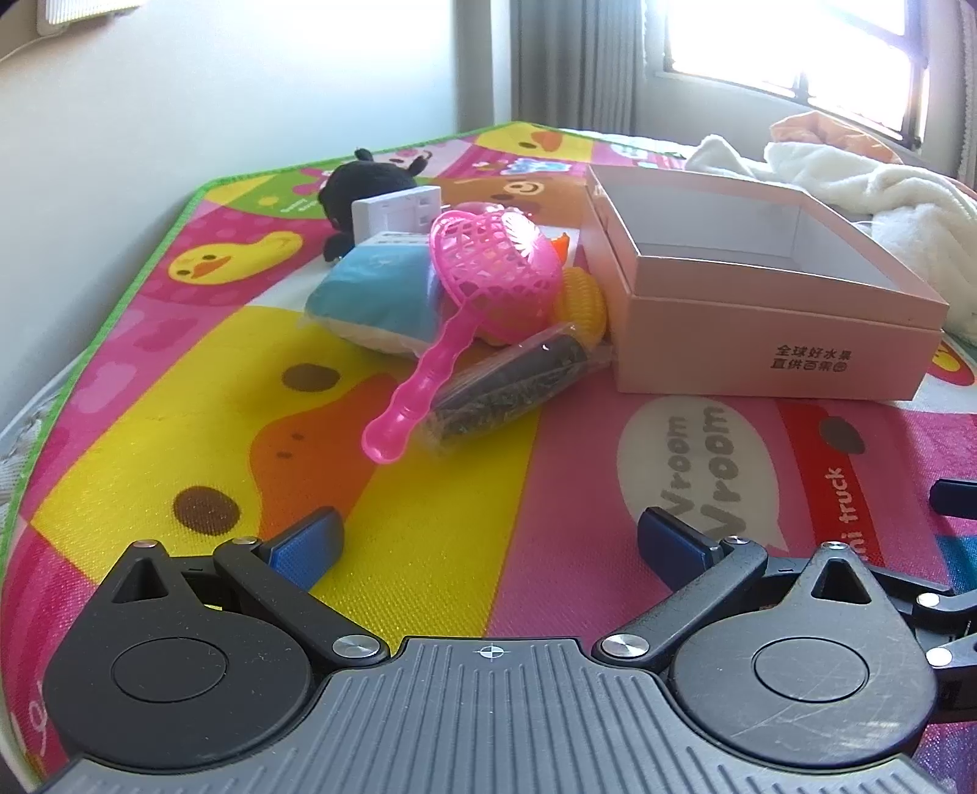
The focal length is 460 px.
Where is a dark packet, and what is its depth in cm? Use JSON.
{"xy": [513, 384], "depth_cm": 18.0}
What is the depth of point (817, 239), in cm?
28.2
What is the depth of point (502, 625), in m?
0.117
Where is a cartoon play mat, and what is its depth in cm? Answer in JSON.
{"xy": [182, 391], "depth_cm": 19.6}
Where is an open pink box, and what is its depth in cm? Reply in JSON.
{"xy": [777, 342], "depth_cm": 17.5}
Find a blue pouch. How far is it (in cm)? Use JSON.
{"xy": [378, 292], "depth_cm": 19.5}
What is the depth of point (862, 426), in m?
0.176
